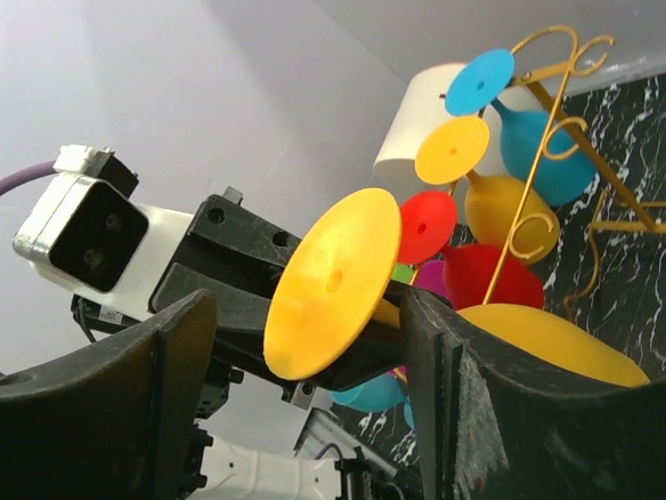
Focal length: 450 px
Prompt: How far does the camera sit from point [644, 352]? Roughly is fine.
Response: 20 inches

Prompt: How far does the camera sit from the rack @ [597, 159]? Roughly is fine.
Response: 18 inches

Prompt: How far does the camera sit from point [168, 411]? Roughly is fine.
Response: 4 inches

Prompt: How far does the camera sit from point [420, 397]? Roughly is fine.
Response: 5 inches

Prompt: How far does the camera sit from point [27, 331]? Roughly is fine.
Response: 27 inches

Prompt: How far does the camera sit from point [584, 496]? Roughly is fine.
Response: 2 inches

